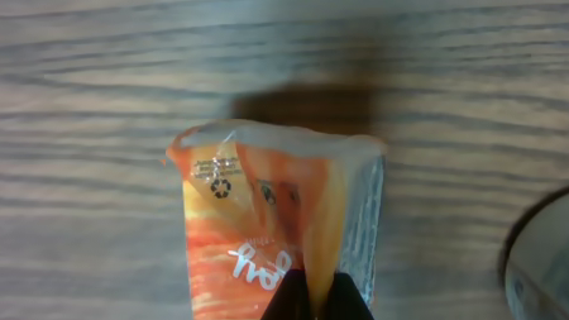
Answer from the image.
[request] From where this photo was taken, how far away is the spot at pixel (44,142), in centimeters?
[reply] 14.7 cm.
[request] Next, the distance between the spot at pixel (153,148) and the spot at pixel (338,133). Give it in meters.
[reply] 0.063 m.
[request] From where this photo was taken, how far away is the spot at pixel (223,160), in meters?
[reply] 0.099 m.
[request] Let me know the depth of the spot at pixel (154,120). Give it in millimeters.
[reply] 140 mm.
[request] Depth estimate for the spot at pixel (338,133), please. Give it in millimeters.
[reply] 135 mm.
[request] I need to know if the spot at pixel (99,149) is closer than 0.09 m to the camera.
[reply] No.
